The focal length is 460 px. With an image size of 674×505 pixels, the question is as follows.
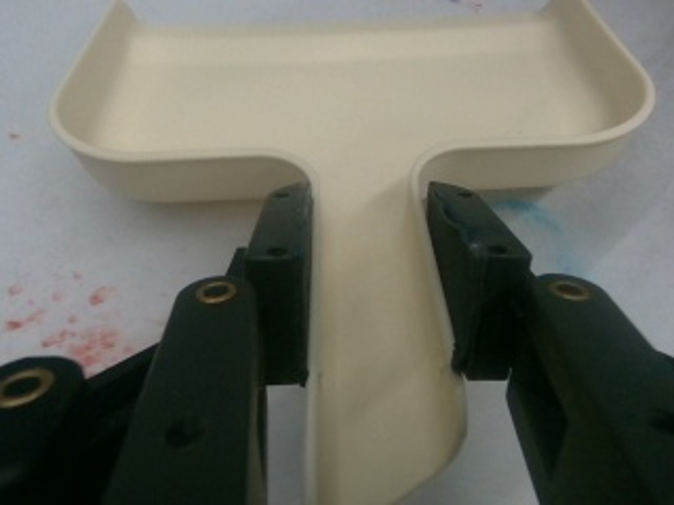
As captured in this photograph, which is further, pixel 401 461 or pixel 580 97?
pixel 580 97

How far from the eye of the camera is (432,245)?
93mm

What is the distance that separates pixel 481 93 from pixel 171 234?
11.3cm

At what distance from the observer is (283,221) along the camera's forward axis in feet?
0.271

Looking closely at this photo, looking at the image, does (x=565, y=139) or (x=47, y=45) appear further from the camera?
(x=47, y=45)

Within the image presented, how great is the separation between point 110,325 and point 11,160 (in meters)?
0.077

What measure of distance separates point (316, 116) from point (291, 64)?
34 mm

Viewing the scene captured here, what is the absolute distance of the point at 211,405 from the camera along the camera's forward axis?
4.6 centimetres

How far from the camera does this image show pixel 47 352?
0.135 m

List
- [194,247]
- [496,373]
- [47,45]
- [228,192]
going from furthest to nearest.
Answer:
[47,45] > [194,247] > [228,192] > [496,373]

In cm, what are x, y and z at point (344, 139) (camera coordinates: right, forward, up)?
(0.2, 13.9, 3.4)

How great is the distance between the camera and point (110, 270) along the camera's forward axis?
0.145 metres

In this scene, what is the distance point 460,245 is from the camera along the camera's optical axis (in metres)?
0.076

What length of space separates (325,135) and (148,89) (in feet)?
0.232

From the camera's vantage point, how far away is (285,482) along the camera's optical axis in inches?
4.69

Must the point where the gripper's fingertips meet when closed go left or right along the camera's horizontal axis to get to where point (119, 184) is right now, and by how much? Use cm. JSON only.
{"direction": "left", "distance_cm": 6.4}

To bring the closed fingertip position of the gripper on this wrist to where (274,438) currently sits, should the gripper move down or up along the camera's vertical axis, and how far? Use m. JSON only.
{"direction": "down", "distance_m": 0.055}

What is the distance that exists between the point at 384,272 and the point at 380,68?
3.67 inches

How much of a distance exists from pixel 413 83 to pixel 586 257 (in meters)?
0.082

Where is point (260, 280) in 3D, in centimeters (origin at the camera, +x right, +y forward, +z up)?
(-1.2, 7.0, -0.4)

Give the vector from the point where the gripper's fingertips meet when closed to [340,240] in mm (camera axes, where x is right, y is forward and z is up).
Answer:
(-6, 2, -2)

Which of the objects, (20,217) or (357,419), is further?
(20,217)

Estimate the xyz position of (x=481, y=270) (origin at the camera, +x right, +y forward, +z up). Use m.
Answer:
(0.022, 0.069, -0.003)

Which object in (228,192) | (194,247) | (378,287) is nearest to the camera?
(378,287)

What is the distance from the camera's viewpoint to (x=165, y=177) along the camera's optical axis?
0.378 feet

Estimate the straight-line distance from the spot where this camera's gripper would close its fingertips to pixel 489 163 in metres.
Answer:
0.035

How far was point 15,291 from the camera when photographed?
0.143 metres
